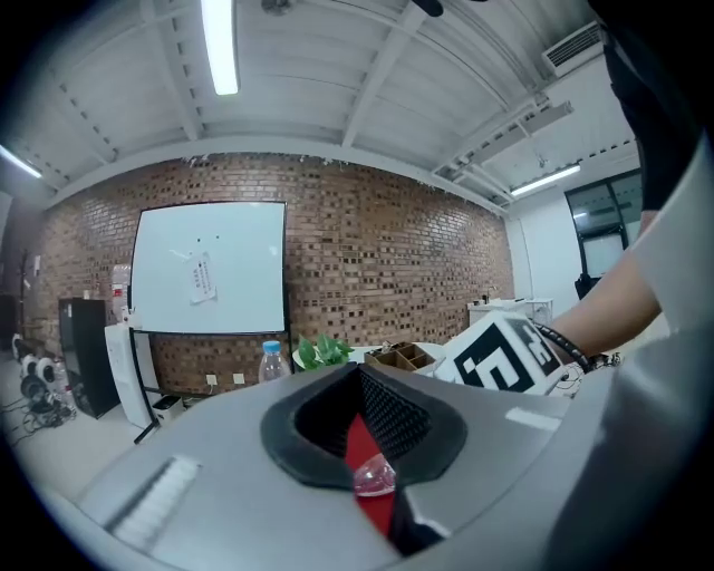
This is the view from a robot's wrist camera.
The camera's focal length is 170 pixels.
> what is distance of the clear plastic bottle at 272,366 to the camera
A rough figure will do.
Around 28 centimetres.
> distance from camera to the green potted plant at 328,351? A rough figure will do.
The depth is 46 centimetres.
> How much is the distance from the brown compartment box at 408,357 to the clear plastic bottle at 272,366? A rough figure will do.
47 centimetres or so.
